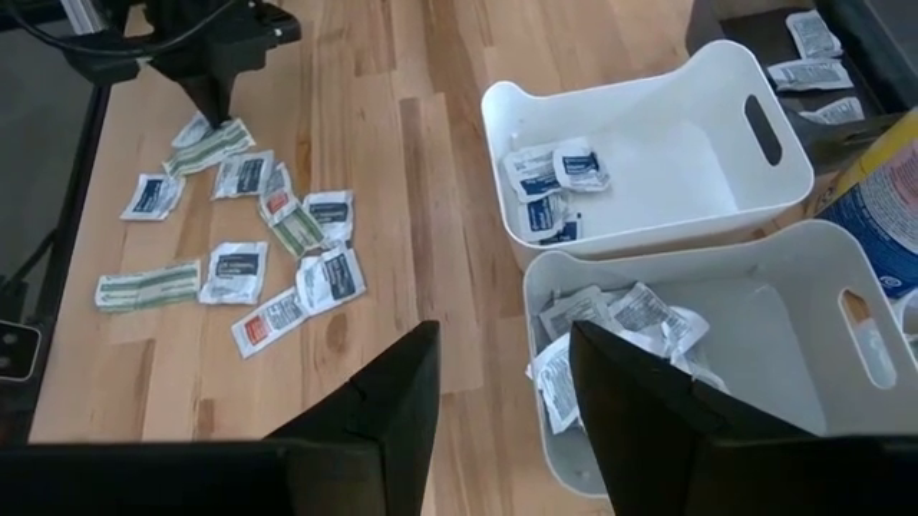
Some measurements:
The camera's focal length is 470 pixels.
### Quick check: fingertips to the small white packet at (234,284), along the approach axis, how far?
10.1 inches

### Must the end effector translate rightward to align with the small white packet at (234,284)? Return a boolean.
false

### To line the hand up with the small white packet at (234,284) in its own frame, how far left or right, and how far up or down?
left by 8.1 inches, down by 4.0 inches

